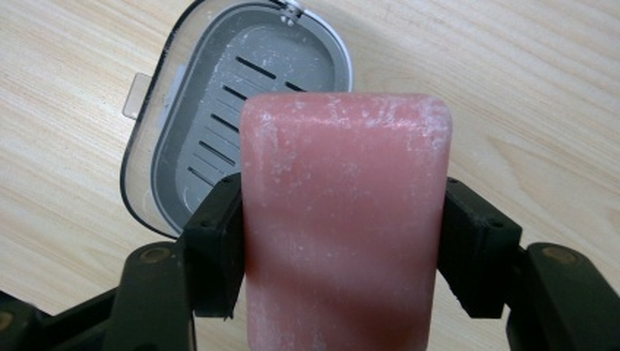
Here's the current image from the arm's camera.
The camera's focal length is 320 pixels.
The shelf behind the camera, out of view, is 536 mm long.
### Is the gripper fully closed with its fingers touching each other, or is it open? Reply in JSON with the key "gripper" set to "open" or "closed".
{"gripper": "open"}

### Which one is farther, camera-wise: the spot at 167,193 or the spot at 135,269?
The spot at 167,193.

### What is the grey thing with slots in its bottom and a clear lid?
An open soap dish

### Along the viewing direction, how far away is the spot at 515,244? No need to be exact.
7 cm.

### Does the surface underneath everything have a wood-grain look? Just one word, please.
Yes

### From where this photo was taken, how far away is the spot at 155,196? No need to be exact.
17 cm.

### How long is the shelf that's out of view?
536 mm

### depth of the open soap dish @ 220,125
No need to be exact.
17 cm.

